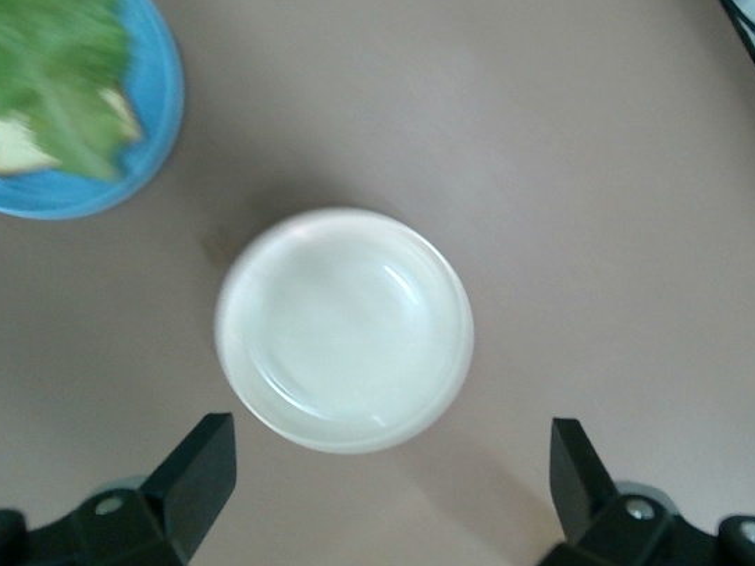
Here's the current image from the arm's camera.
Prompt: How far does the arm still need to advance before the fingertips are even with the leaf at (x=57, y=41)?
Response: 0.226 m

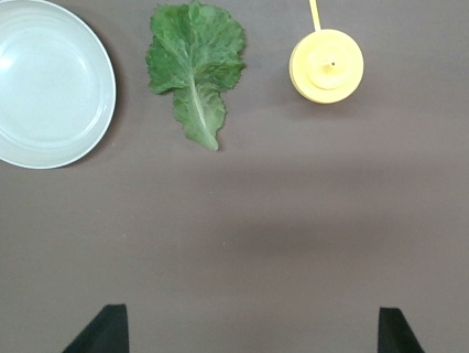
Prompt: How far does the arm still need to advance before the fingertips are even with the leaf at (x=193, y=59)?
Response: 0.357 m

